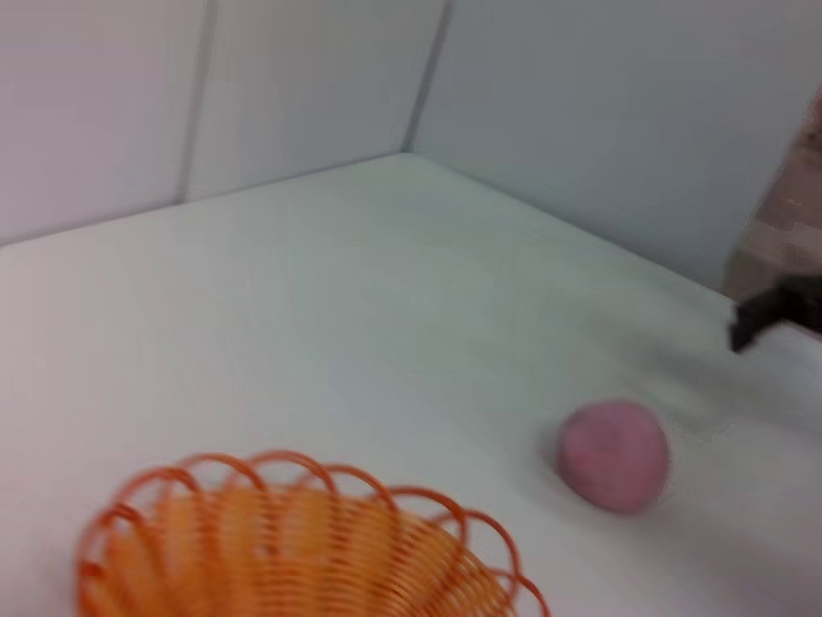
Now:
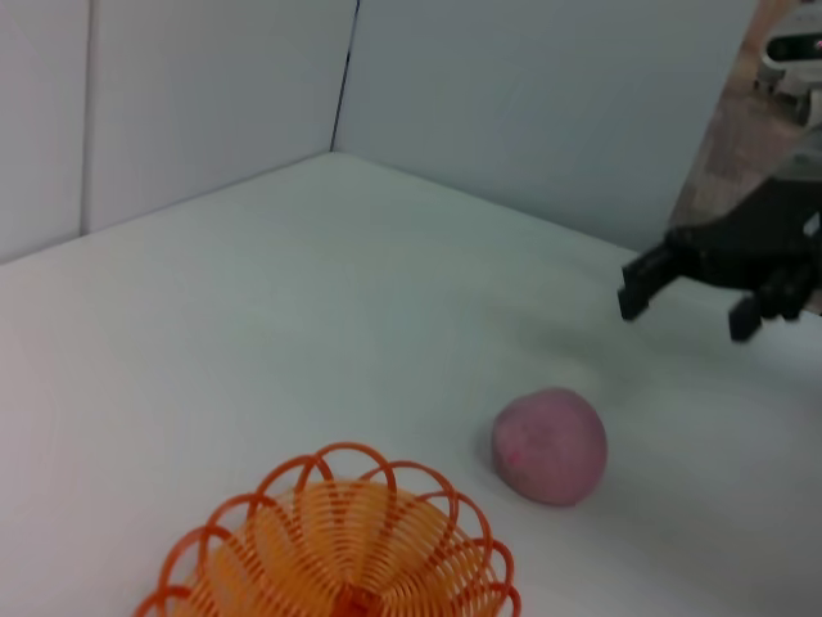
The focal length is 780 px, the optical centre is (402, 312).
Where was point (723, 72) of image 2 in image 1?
[803, 121]
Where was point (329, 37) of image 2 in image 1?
[421, 42]
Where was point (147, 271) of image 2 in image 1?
[236, 244]
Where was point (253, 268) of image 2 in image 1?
[333, 253]
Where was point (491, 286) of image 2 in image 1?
[554, 299]
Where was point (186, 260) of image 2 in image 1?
[272, 238]
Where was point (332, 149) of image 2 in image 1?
[405, 150]
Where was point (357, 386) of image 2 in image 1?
[429, 376]
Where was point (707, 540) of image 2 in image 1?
[753, 564]
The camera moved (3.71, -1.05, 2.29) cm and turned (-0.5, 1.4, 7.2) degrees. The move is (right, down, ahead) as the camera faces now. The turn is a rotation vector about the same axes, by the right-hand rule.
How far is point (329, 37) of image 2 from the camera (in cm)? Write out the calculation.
In image 1: (421, 42)
Lens distortion: small
Corrected for the turn = (421, 42) rotated by (0.5, -1.4, -7.2) degrees = (367, 35)
Parallax in x = 367 - 329 = 38 px
Pixels from centre = 367 - 402 = -35 px
Depth = (focal length * move right - pixels from centre * move ahead) / parallax = (780 * 3.71 - (-35) * 2.29) / 38 = (2893.8 - (-80.15)) / 38 = 2973.95 / 38 = 78.3 cm
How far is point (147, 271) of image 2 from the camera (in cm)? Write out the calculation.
In image 1: (236, 244)
Lens distortion: small
Corrected for the turn = (236, 244) rotated by (0.5, -1.4, -7.2) degrees = (208, 259)
Parallax in x = 208 - 147 = 61 px
Pixels from centre = 208 - 402 = -194 px
Depth = (focal length * move right - pixels from centre * move ahead) / parallax = (780 * 3.71 - (-194) * 2.29) / 61 = (2893.8 - (-444.26)) / 61 = 3338.06 / 61 = 54.7 cm
